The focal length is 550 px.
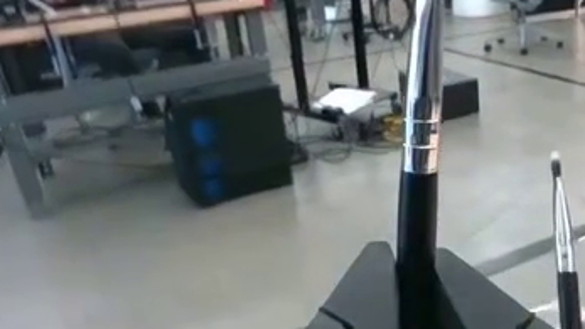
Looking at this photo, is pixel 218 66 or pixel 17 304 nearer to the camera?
pixel 17 304

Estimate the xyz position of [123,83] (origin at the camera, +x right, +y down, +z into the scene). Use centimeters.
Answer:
(-71.2, -34.8, 247.3)

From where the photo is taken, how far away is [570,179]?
85.18 inches

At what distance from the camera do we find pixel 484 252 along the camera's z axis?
70.42 inches

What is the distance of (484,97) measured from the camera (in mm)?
3310

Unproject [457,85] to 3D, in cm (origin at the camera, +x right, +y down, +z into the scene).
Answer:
(94.5, -45.3, 302.8)

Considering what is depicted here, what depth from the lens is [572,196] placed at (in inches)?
80.42

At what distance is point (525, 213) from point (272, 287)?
98.7cm

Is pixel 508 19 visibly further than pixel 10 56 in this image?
Yes

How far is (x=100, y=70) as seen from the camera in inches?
101.32

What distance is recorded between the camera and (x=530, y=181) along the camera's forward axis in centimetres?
220.3

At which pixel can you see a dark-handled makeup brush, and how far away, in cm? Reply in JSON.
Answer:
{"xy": [417, 120], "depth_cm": 8.4}

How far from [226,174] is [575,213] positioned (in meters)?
1.430

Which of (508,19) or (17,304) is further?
(508,19)

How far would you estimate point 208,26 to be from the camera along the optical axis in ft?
9.016

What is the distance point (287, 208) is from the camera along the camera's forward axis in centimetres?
232.5

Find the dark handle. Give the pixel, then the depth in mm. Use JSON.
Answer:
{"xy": [412, 247], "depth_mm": 89}

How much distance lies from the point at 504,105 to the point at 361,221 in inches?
60.21

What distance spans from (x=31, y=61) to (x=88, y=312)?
1.226 m
